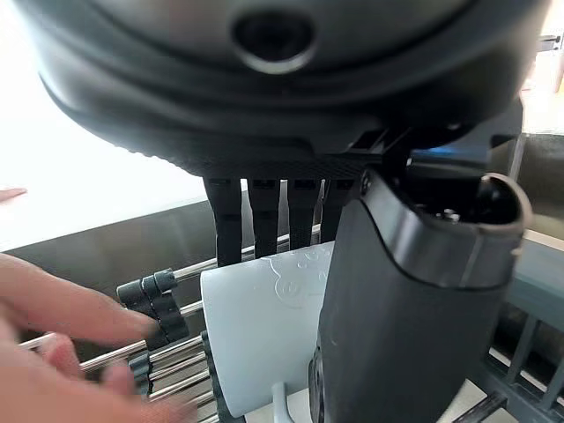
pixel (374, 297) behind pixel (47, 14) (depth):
0.9 inches
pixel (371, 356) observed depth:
2.6 inches
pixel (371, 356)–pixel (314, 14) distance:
2.8 inches
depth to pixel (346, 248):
2.8 inches
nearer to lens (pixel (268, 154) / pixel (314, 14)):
Pixel (314, 14)
